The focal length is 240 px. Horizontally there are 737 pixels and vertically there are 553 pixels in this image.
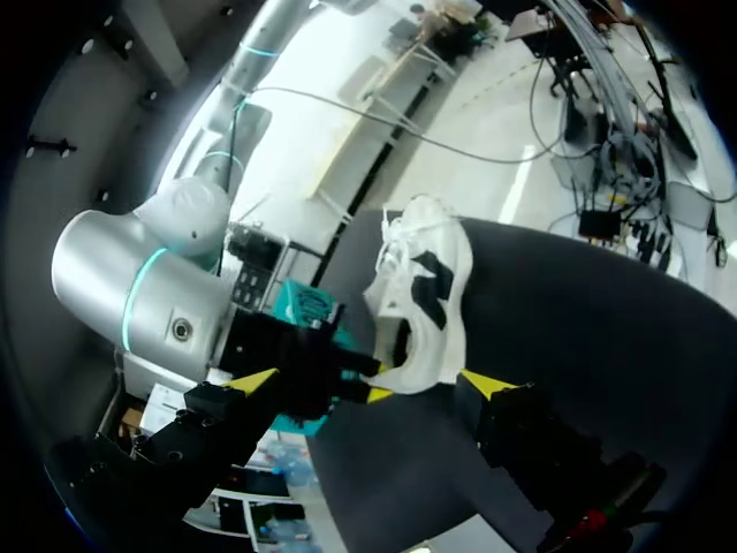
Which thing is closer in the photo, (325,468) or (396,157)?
(325,468)

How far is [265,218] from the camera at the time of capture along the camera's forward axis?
2.78 m

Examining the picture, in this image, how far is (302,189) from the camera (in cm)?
285.3

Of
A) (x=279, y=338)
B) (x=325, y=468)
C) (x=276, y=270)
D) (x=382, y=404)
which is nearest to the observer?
(x=279, y=338)

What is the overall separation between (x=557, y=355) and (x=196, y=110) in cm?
354.1

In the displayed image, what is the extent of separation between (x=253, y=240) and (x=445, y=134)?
7.858ft

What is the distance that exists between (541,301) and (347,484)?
50.6 cm

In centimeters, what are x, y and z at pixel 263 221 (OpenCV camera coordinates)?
(-133.5, -76.4, 278.6)

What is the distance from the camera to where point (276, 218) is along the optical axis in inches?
111.86

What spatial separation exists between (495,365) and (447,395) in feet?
0.29

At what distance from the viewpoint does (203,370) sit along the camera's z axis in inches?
5.52

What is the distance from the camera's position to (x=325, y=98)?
8.321 ft

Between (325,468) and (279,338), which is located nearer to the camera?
(279,338)

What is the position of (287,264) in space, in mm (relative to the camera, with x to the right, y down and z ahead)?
(-1094, -243, 3110)

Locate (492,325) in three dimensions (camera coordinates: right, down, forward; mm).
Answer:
(170, 59, 304)

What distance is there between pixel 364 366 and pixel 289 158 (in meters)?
3.08

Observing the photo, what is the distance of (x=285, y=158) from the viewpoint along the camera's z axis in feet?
8.66

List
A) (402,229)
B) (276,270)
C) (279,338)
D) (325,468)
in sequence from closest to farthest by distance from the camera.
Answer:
(279,338) < (402,229) < (325,468) < (276,270)

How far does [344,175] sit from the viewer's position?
307.7 cm

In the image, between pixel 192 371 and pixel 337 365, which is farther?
pixel 337 365

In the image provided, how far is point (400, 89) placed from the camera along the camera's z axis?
2.84 m

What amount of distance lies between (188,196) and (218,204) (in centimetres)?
3.5

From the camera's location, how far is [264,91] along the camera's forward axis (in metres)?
2.21
